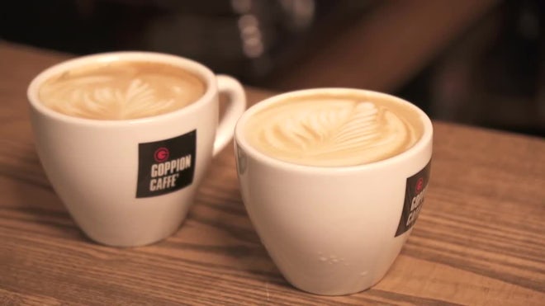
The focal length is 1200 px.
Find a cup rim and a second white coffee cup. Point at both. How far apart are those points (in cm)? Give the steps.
Cup rim: pixel (326, 168), depth ≈ 51.3 cm
Second white coffee cup: pixel (329, 192), depth ≈ 51.6 cm
Offset across the image ≈ 1.0 cm
Depth offset = 51.6 − 51.3 = 0.3 cm
Straight-line distance = √(offset across the image² + depth offset²) = √(1.0² + 0.3²) = 1.0 cm
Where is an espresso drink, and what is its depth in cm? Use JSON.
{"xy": [334, 129], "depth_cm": 56.5}
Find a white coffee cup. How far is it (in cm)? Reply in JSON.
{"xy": [133, 156], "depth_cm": 56.7}
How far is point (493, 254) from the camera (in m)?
0.59
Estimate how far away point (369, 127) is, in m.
0.56
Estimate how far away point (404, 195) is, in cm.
53.1
